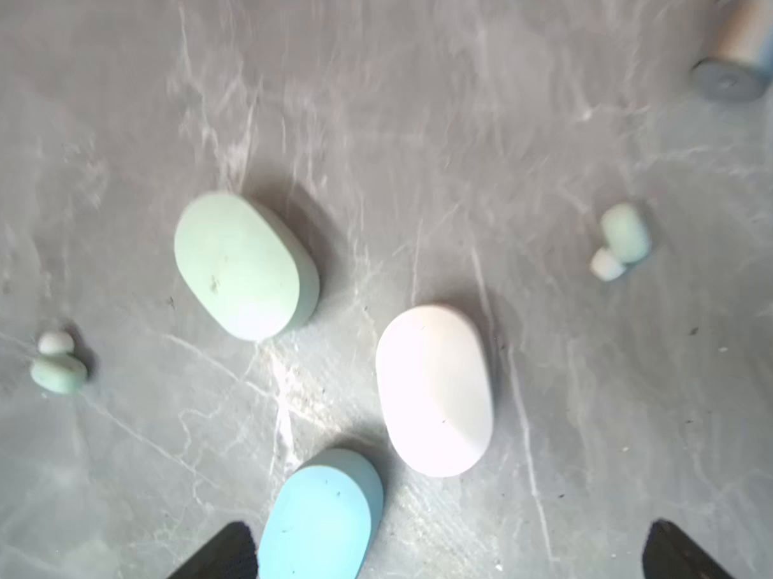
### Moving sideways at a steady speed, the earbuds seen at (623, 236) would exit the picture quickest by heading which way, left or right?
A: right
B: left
A

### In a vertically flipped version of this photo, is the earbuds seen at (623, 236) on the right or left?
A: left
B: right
B

